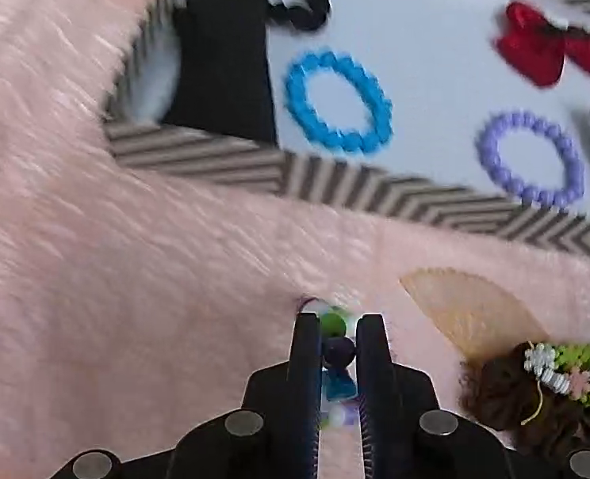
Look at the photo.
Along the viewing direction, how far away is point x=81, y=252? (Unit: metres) approximately 0.189 metres
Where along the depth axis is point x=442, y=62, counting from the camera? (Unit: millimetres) approximately 275 millimetres
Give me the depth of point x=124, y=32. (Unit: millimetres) approximately 258 millimetres
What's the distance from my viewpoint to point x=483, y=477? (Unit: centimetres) approximately 6.4 centimetres
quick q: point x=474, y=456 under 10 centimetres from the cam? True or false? true
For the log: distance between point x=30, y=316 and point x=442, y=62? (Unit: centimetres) approximately 26.0 centimetres
